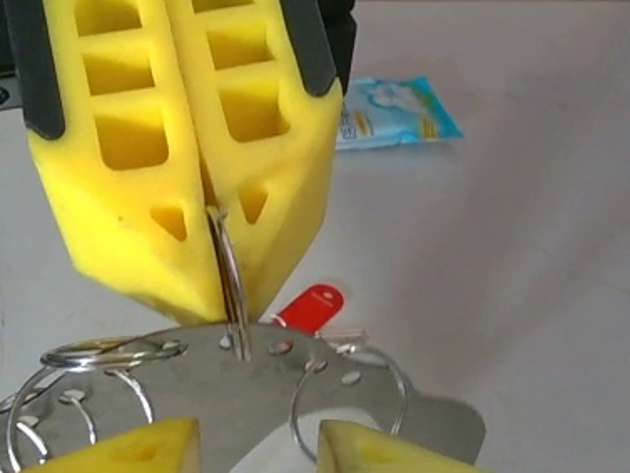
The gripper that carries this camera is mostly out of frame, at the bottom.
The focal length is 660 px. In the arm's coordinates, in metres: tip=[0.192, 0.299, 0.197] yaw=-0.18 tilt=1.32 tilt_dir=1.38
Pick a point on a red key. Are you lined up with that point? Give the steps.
Red key: at (309, 306)
Going straight down, the gripper lands: below the image
Gap right in the image ≈ 0.041 m
Gap up in the image ≈ 0.189 m
Image right, in the arm's axes = (cos(yaw), sin(yaw)) = (cos(-0.18), sin(-0.18)) = (0.984, -0.179)
Image up, in the arm's axes = (-sin(yaw), cos(yaw)) = (0.179, 0.984)
Move = gap right · image right + gap up · image up = 0.041 · (0.984, -0.179) + 0.189 · (0.179, 0.984) = (0.074, 0.179) m
New position = tip + move = (0.192, 0.299) + (0.074, 0.179) = (0.266, 0.478) m
Length of the move = √(0.074² + 0.179²) = 0.194 m
Lined up (within 0.02 m)? 0.194 ≥ 0.02, so no
